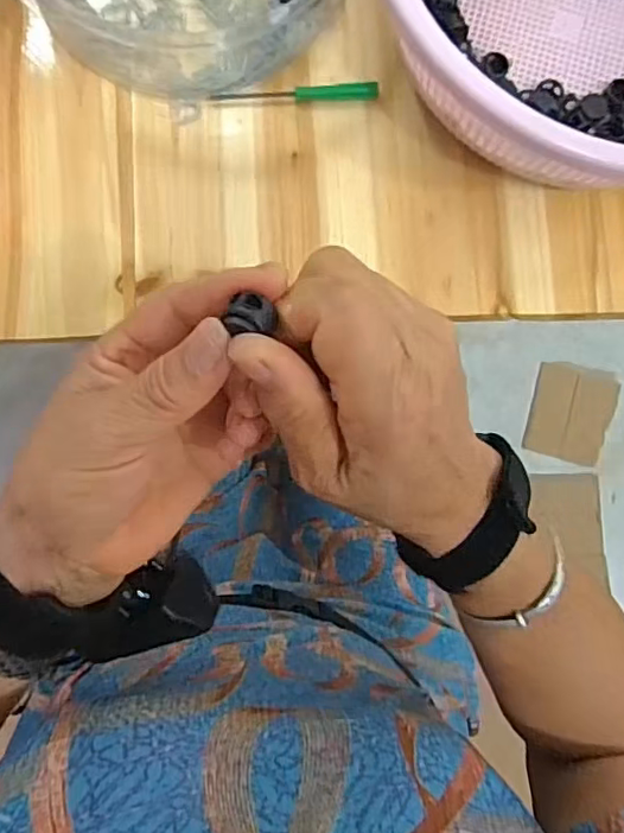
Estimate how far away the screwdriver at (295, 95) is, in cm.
39.4
